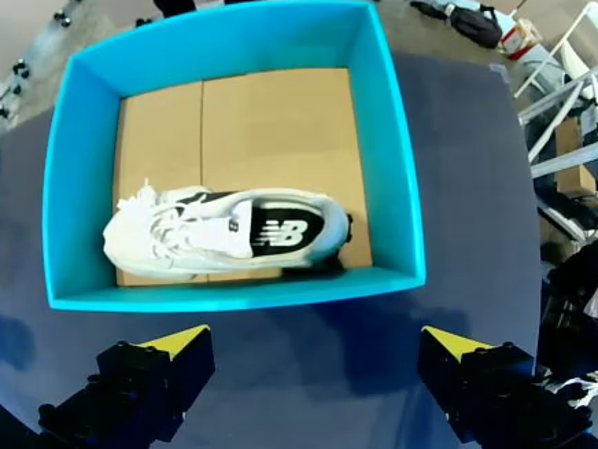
[request] open gripper how much for the white shoe?
[reply] About 7.6 cm
